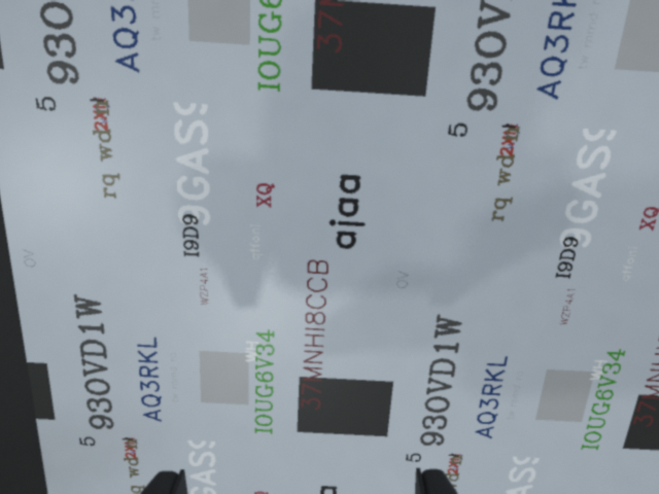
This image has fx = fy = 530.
Q1. Estimate how far from the lens the point at <405, 280> is. Use a full sentence.
A1. The camera is separated from the point at <405, 280> by 156 mm.

Q2. Need depth of the point at <92, 448> from the camera. Use a full sentence.
A2. Looking through the camera, the point at <92, 448> is about 178 mm away.

Q3. Work out how far the point at <504, 132> is from the point at <92, 448>. Use a full sentence.
A3. The point at <92, 448> lies at a distance from the point at <504, 132> of about 163 mm.

